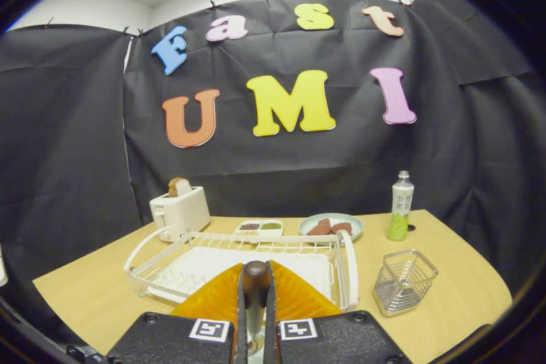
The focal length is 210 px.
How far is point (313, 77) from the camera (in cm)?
76.7
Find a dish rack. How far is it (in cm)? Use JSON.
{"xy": [318, 255], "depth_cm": 43.9}
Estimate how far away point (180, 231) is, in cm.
58.9
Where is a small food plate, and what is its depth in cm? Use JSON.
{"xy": [266, 228], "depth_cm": 65.2}
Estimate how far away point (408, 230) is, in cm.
49.5
